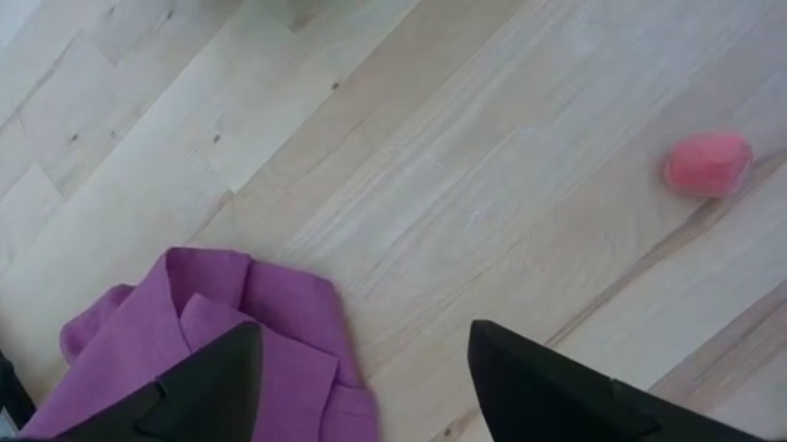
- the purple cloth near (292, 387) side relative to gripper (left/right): left
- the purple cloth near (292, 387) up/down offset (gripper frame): 91 mm down
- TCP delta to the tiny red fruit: 162 mm to the right; 27 mm up; 118 mm forward
